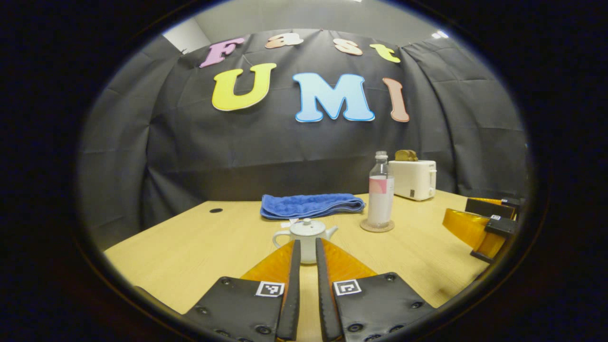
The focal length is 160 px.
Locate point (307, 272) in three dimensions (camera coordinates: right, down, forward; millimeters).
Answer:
(6, 183, 202)

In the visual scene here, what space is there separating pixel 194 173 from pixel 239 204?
306 mm

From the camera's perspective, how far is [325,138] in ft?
2.162

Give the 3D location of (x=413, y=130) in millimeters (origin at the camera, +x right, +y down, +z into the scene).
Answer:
(624, -284, 676)

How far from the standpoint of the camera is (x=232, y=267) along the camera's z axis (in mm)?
205

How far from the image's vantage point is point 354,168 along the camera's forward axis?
676 millimetres

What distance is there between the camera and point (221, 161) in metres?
0.641

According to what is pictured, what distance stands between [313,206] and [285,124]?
1.396 feet

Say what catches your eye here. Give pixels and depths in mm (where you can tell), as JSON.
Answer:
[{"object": "small white teapot", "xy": [306, 236], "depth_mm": 216}, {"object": "wooden table", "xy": [190, 251], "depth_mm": 225}, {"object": "folded blue towel", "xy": [311, 205], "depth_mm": 514}, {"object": "round coaster", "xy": [377, 227], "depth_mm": 327}, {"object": "clear water bottle", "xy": [380, 194]}]

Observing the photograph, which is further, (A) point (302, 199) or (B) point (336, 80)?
(B) point (336, 80)

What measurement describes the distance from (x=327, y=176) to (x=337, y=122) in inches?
11.40

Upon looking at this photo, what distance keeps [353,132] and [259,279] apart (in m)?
0.702

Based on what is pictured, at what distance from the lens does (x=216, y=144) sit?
0.628 meters

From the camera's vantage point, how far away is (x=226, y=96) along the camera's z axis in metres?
0.608

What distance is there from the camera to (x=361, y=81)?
632 millimetres

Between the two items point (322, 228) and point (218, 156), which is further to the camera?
point (218, 156)

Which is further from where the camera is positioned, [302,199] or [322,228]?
[302,199]

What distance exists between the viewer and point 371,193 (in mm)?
330
